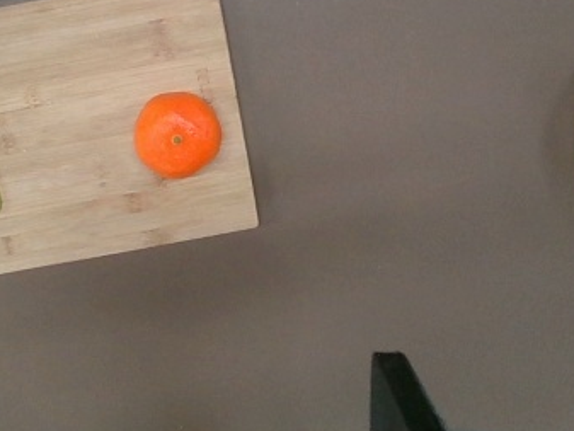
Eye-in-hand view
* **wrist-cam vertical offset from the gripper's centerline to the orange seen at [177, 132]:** up 0.7 inches
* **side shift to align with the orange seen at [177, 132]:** left 1.0 inches
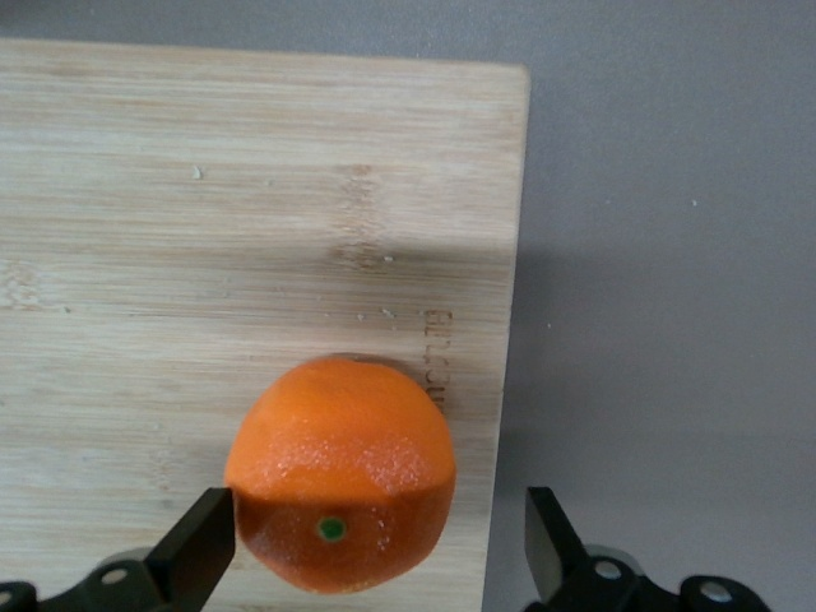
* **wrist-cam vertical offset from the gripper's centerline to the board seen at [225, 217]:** up 3.7 inches
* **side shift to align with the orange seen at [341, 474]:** left 0.4 inches
